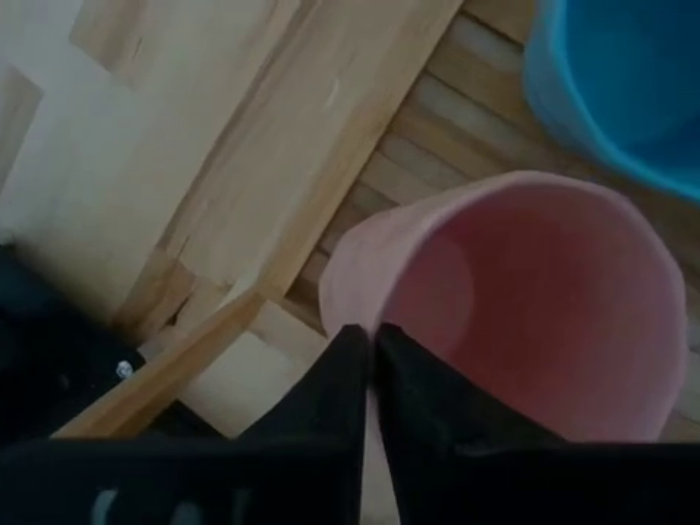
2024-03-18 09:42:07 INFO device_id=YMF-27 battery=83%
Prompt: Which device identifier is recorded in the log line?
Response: YMF-27

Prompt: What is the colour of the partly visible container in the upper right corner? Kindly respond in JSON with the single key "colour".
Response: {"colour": "blue"}

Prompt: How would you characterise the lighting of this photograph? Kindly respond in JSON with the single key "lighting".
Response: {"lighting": "dim"}

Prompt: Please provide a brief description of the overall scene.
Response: The view looks down on a pink, cup-like container lying within a wooden structure that has a slatted surface, with part of a blue container visible at the upper right. Dark gripper fingers extend from the bottom edge and meet near the rim of the pink container. Light wooden surfaces and a dark object occupy the left side.

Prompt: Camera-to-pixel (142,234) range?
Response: 242 millimetres.

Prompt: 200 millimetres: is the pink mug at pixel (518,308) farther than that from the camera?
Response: nope

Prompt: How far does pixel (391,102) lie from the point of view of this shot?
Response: Looks like 206 millimetres.

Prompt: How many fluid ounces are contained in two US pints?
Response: Two US pints contain 32 US fluid ounces.

